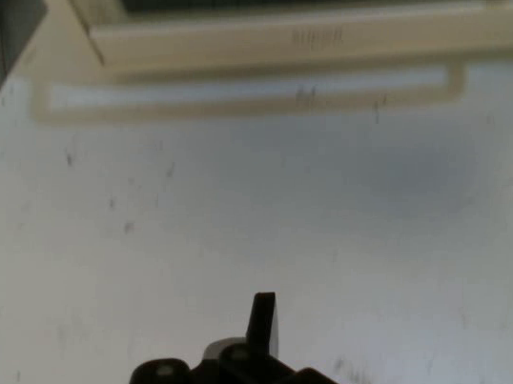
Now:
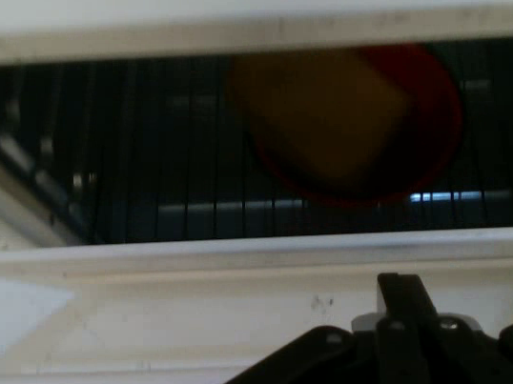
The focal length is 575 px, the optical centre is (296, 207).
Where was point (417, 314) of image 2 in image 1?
on the gripper
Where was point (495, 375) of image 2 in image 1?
on the gripper
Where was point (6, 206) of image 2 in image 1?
out of view
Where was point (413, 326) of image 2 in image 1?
on the gripper
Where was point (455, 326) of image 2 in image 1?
on the gripper
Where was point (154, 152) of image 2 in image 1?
out of view
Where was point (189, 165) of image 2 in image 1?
out of view
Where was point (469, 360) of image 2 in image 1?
on the gripper
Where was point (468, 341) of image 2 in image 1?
on the gripper
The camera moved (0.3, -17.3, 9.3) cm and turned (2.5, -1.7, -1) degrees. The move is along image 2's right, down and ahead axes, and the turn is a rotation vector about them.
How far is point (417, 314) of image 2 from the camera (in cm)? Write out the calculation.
Same point in image 1: it moves with the camera, so can't triangulate
Estimated depth ≈ 14.2 cm
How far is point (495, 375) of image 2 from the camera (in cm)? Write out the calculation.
Same point in image 1: it moves with the camera, so can't triangulate
Estimated depth ≈ 11.0 cm
